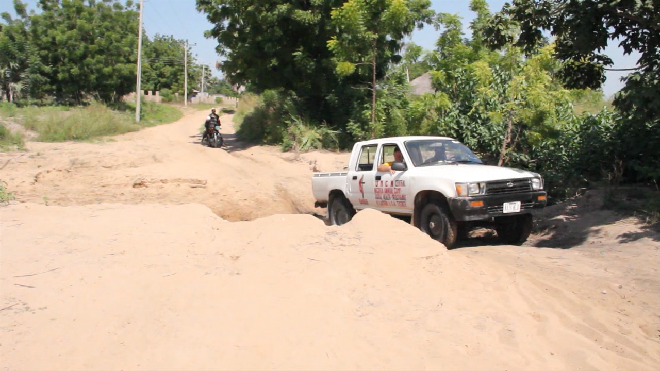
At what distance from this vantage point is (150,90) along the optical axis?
218 ft

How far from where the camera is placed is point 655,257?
23.0 ft

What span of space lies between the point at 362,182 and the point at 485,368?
210 inches

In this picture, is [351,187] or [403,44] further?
[403,44]

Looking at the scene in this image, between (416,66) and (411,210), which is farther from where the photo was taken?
(416,66)

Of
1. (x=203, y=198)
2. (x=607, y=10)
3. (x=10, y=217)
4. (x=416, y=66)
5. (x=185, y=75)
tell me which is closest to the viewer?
(x=10, y=217)

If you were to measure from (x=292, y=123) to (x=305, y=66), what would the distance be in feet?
7.29

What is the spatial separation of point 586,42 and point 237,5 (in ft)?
54.6

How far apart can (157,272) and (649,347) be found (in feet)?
14.4

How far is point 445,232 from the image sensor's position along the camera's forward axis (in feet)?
25.1

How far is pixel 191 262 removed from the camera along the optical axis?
5.68 m

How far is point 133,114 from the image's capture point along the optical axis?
38250 mm

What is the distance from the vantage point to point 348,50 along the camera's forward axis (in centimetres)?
1759

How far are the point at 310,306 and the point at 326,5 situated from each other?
17.6 metres

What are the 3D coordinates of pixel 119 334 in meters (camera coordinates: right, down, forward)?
(-1.66, 1.18, 4.47)

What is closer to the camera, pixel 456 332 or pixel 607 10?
pixel 456 332

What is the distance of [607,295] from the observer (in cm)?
572

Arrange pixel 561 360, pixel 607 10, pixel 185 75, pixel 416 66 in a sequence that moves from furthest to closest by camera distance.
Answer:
pixel 185 75
pixel 416 66
pixel 607 10
pixel 561 360

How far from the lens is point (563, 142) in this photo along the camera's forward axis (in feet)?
38.5

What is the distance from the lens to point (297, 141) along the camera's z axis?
70.1ft

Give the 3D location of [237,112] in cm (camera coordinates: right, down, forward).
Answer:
(-631, -498, 3856)

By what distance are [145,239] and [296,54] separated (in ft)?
53.3

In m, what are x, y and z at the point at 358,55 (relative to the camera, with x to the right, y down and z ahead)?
(0.89, -4.12, 17.95)
